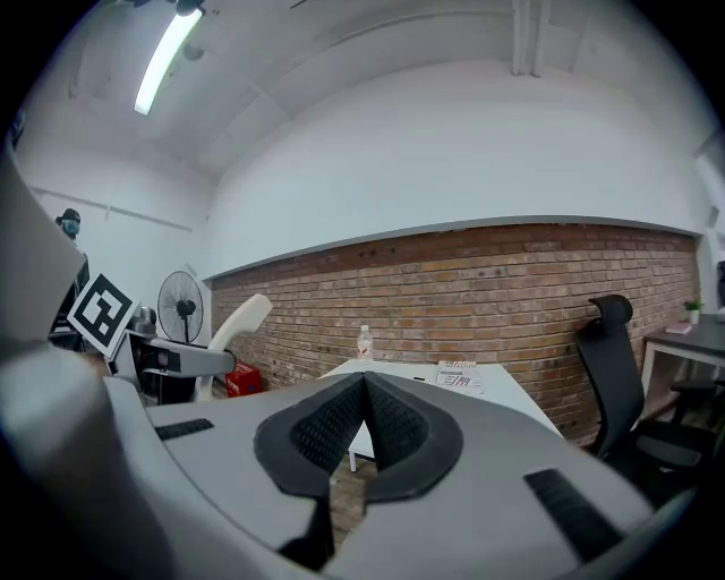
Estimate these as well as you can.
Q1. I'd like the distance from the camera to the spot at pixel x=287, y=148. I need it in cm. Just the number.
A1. 126.9

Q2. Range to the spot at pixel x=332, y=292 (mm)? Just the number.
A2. 1086

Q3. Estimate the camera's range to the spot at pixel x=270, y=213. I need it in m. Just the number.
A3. 1.229

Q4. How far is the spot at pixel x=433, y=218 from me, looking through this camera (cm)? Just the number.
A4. 73.2

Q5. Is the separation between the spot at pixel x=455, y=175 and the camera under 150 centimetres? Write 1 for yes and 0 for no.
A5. 1

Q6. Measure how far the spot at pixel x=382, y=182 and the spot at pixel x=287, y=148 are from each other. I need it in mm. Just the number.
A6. 1187

